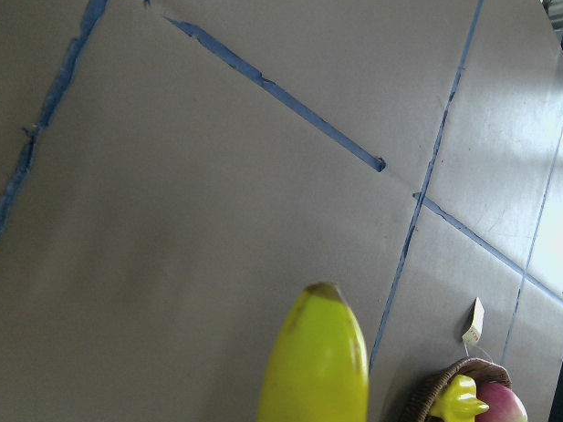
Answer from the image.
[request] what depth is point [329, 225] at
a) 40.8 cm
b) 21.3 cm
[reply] a)
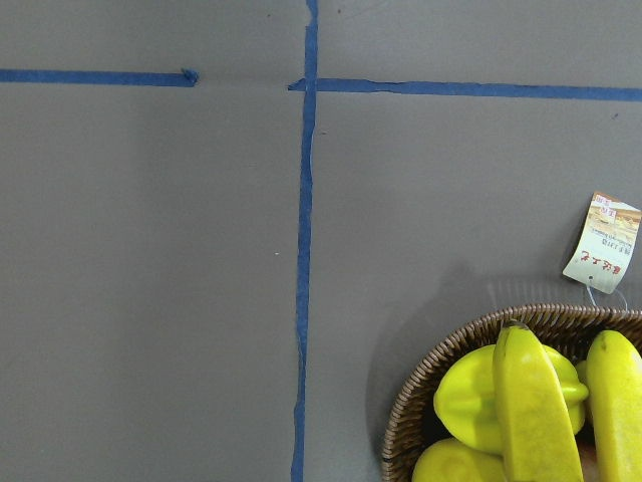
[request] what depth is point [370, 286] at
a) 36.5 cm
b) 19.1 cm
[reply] a)
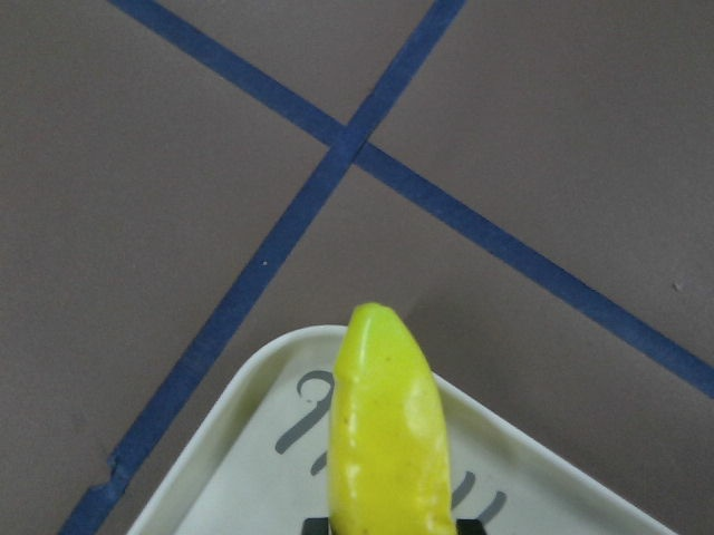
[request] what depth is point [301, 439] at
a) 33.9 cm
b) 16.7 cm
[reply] b)
